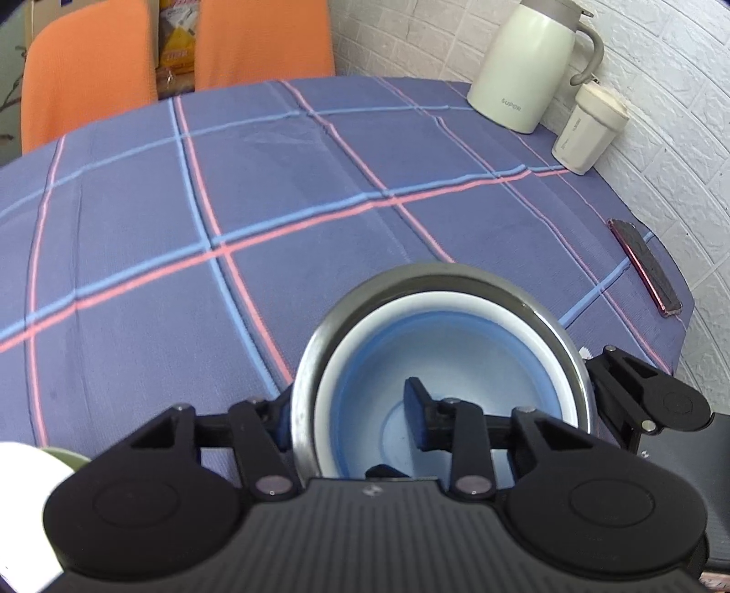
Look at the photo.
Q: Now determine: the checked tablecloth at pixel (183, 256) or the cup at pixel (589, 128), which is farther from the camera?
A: the cup
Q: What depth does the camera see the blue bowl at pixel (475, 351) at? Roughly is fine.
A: 16 cm
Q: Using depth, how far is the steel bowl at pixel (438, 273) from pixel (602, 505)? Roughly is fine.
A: 12 cm
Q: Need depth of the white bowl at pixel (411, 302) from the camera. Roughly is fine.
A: 14 cm
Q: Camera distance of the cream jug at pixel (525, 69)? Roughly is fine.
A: 38 cm
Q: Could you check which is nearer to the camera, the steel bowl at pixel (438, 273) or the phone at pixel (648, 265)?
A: the steel bowl
